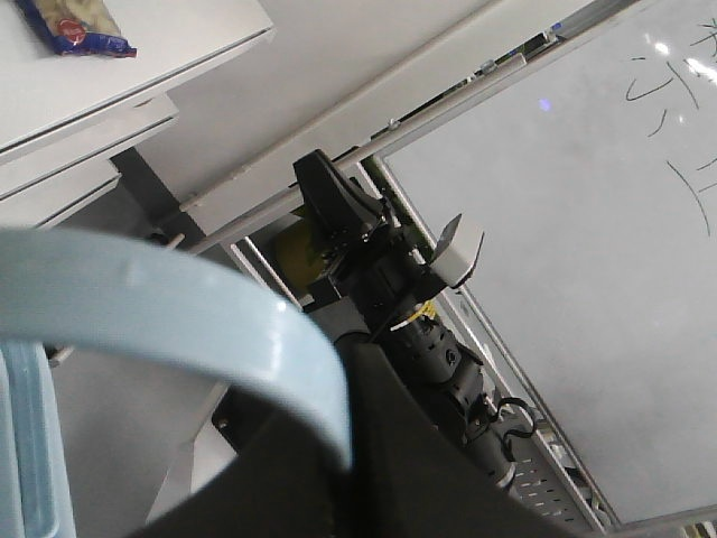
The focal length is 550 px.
Verify: the spot at pixel (695,118) has smaller depth from the camera than the spot at pixel (604,512).
a) No
b) Yes
b
I want the one farther from the camera, the pale blue handle at (168,319) or the spot at pixel (697,194).
a) the pale blue handle at (168,319)
b) the spot at pixel (697,194)
b
Estimate the camera's range to the spot at pixel (639,212).
a) 213.2 centimetres
b) 53.0 centimetres
c) 26.4 centimetres
d) 106.3 centimetres
d
depth check: the spot at pixel (61,481) beyond the spot at pixel (606,265)?
a) Yes
b) No
b
how far away is the spot at pixel (695,118) from the pale blue handle at (168,319)
a) 112.9 centimetres
b) 209.3 centimetres
c) 60.9 centimetres
a
Distance of the spot at pixel (130,252) from camera < 10 centimetres?
a) Yes
b) No
a
Estimate the true distance between the spot at pixel (697,194) and the spot at pixel (639,212).
a) 4.7 centimetres
b) 10.0 centimetres
b
